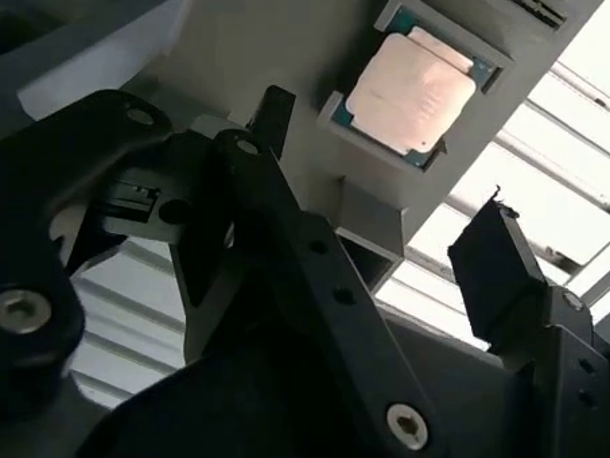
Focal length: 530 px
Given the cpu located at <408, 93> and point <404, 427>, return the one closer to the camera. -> point <404, 427>
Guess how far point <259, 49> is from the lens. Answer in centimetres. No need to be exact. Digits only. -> 22
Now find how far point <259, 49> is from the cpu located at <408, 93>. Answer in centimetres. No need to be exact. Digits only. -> 7
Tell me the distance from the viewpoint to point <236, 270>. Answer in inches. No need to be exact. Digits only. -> 4
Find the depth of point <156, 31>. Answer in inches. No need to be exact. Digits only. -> 8
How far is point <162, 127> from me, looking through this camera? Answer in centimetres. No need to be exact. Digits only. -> 10
